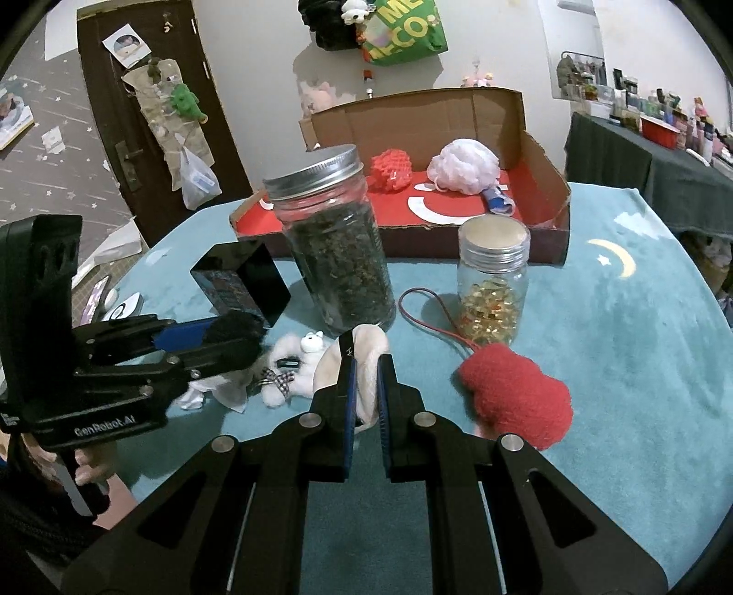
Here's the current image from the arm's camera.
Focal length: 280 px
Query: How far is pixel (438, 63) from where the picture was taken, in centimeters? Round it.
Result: 87
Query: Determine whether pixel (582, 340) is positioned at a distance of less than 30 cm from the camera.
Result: yep
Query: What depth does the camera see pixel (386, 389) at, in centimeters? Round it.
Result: 9
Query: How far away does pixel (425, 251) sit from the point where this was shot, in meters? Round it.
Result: 0.25
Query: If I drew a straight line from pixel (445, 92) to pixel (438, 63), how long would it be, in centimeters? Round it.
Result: 87
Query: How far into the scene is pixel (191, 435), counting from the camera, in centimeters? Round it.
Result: 16
